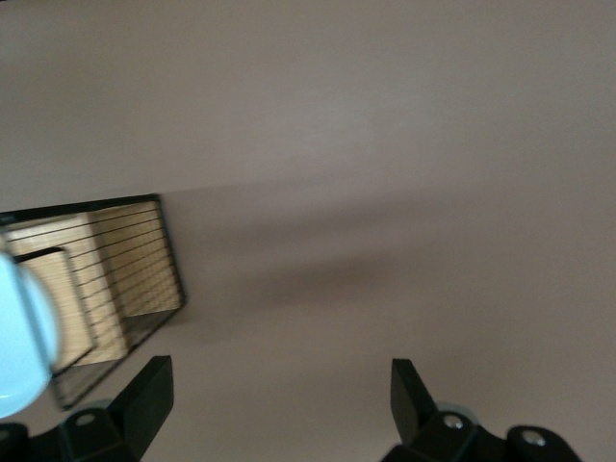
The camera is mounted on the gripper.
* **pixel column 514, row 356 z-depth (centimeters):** 51.3
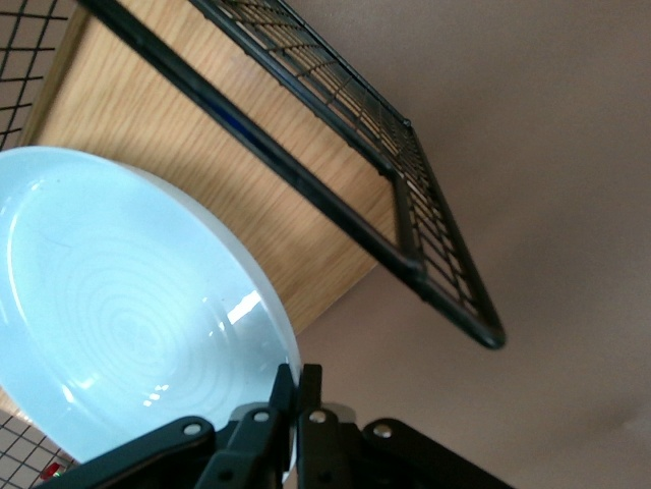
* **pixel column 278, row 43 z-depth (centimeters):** 14.9
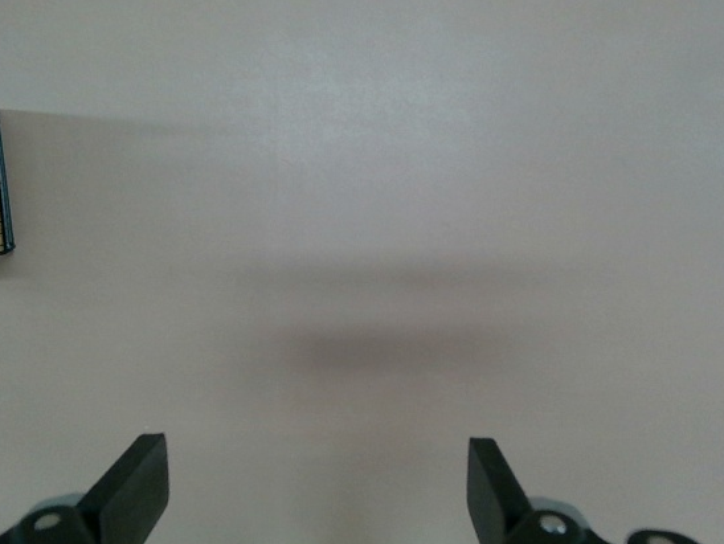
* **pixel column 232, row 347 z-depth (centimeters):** 59.4
